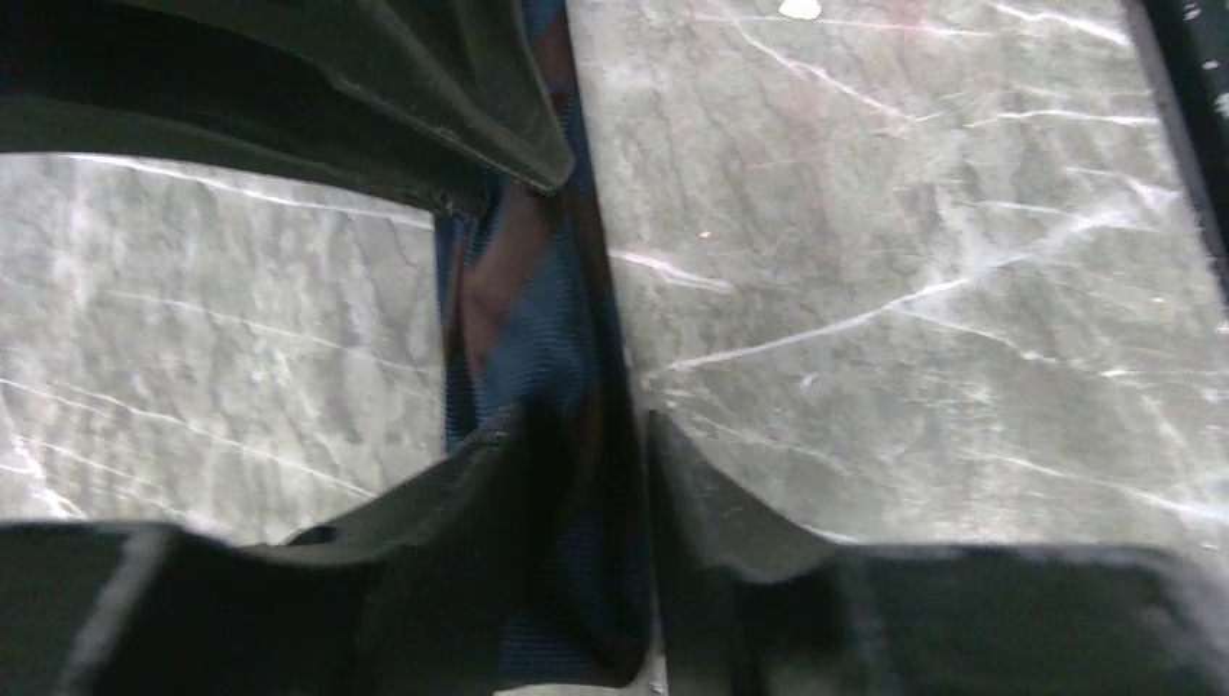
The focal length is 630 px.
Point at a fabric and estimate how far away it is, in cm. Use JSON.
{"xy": [526, 293], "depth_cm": 15.7}
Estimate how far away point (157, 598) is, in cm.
3.4
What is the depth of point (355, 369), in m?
0.177
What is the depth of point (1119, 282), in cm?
14.0
